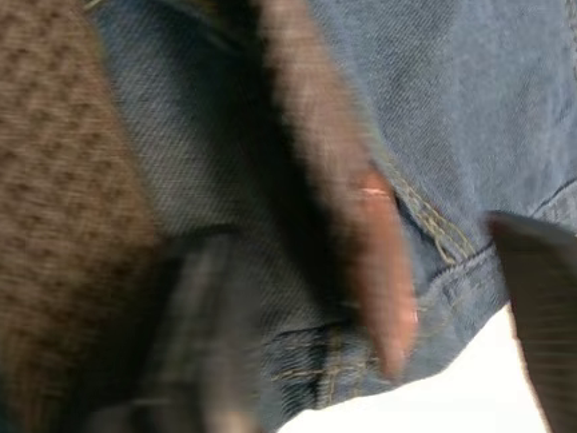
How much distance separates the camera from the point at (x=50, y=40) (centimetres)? From the viewpoint of this photo, the point at (x=50, y=40) is 8.4 centimetres away.
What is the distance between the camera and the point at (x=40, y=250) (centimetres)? The range from the camera to the point at (x=40, y=250) is 8.0 centimetres.
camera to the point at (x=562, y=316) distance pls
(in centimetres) From the viewpoint of this photo, the point at (x=562, y=316) is 7.2 centimetres away.
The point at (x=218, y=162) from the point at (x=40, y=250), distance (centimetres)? Between the point at (x=218, y=162) and the point at (x=40, y=250), the distance is 3.6 centimetres.
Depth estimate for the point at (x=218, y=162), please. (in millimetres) The point at (x=218, y=162) lies at roughly 102 millimetres from the camera.
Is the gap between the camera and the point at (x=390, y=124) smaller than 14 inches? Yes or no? yes
